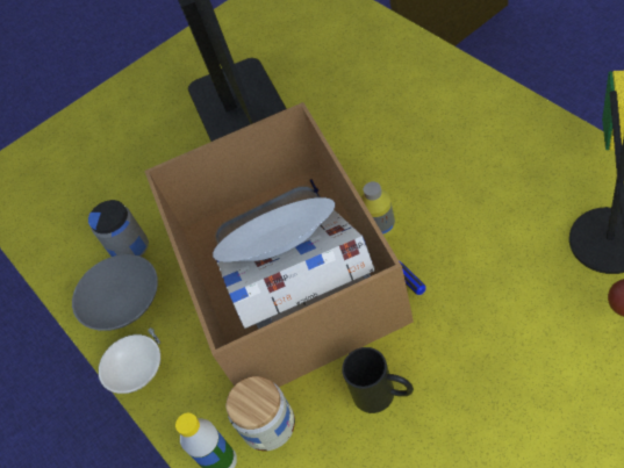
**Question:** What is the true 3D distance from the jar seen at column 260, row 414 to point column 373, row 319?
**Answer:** 0.7 ft.

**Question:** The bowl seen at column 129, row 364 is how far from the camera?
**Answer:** 4.3 ft.

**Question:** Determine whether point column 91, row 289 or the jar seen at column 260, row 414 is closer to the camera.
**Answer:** The jar seen at column 260, row 414.

